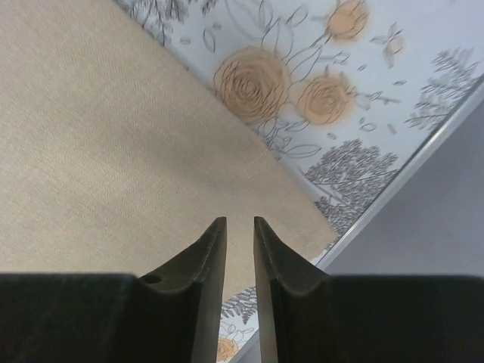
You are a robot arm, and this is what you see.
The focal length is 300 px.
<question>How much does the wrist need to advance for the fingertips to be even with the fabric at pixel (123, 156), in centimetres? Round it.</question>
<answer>Around 4 centimetres.</answer>
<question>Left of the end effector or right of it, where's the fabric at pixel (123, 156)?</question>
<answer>Left.</answer>
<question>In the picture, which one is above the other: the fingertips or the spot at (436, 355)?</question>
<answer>The fingertips.</answer>
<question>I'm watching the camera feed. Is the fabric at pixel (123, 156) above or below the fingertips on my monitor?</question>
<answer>Above.</answer>
